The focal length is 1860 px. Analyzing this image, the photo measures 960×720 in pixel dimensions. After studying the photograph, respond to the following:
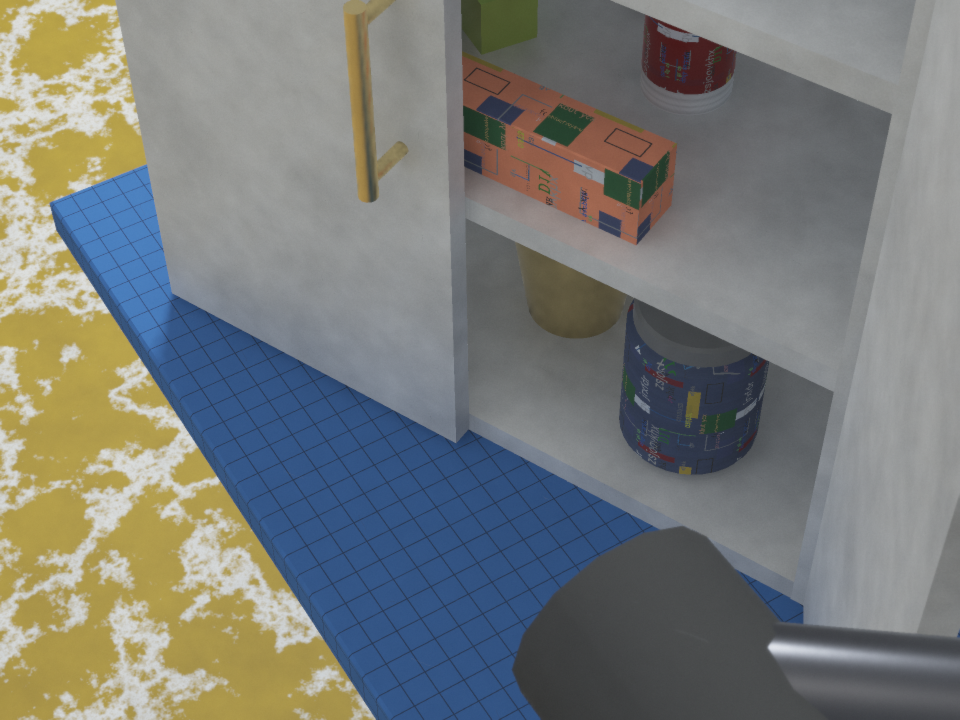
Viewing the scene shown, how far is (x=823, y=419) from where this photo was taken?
1.105 meters

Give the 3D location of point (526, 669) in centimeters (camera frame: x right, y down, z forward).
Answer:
(1.2, 8.2, 49.3)

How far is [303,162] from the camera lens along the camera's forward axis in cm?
101.5

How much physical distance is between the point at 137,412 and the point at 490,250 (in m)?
0.928

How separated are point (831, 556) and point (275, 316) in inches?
15.41

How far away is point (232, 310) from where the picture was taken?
1.164 metres

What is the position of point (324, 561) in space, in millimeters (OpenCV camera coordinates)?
(-89, 115, 1059)

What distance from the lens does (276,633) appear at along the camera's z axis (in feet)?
6.056

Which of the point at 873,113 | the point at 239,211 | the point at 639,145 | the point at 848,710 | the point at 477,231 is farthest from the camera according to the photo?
the point at 477,231

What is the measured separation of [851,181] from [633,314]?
0.139m

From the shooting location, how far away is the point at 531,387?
112.3 cm

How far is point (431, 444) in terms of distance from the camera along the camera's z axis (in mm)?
1115

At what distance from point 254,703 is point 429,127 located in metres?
0.991

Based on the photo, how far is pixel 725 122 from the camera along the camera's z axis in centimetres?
101.3

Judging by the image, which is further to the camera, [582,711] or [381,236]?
[381,236]

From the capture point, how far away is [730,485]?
3.521 feet

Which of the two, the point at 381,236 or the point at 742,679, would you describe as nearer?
the point at 742,679
